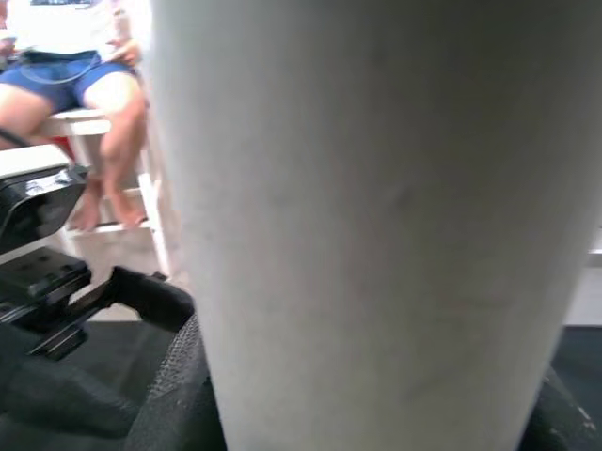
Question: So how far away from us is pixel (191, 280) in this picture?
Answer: 6 cm

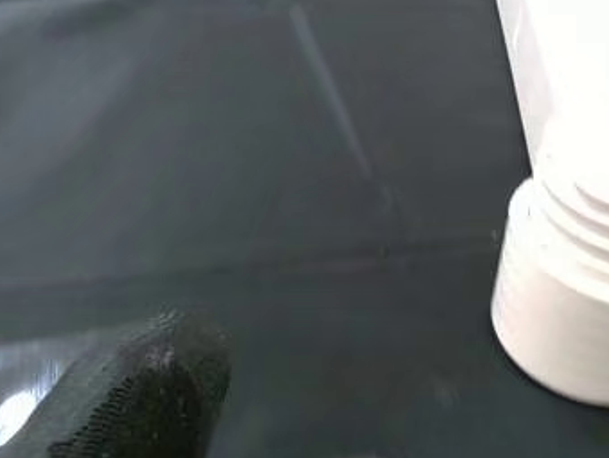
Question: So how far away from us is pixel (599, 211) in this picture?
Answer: 15 cm

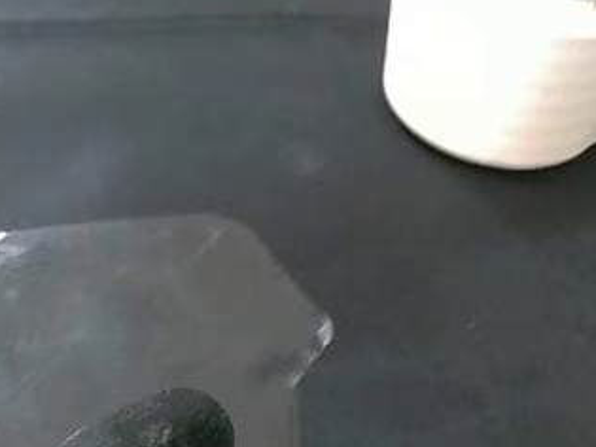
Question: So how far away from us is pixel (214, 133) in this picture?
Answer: 18 cm

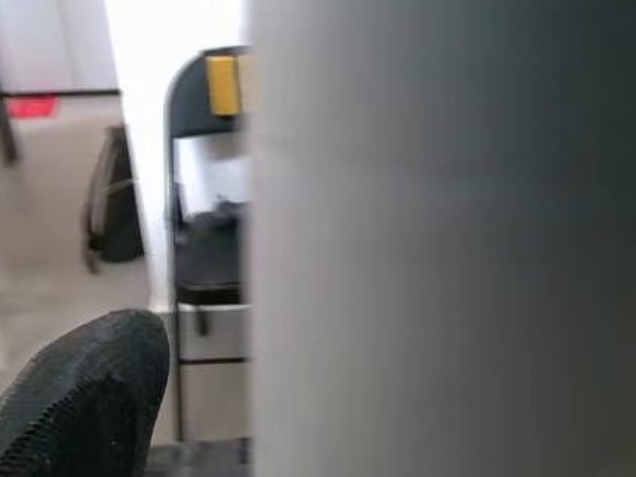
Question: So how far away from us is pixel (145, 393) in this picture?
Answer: 8 cm

